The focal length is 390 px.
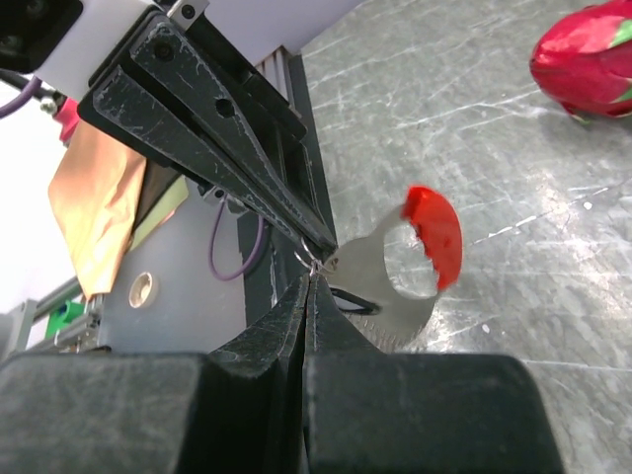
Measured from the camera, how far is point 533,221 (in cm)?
36.6

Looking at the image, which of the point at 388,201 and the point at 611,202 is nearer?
the point at 611,202

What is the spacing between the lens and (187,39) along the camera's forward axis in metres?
0.162

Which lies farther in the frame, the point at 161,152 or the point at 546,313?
the point at 546,313

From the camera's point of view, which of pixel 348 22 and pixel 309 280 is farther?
pixel 348 22

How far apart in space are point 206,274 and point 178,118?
0.469m

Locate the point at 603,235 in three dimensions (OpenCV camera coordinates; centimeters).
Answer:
(24.0, 0.1, 32.9)

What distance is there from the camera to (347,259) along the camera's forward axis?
184mm

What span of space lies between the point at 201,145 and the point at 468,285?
29.5 centimetres

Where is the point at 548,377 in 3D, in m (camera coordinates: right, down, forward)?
(0.183, 0.116, 0.313)

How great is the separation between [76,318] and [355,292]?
2.613ft

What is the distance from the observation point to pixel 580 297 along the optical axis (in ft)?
1.055

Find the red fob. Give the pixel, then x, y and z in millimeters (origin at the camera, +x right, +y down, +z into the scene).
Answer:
(434,231), at (61, -2, 213)

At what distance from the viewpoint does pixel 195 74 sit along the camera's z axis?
0.168m

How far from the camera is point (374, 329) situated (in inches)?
7.69

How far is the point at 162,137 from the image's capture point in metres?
0.177

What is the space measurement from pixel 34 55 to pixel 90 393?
18.7 centimetres

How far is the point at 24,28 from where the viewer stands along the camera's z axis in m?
0.150
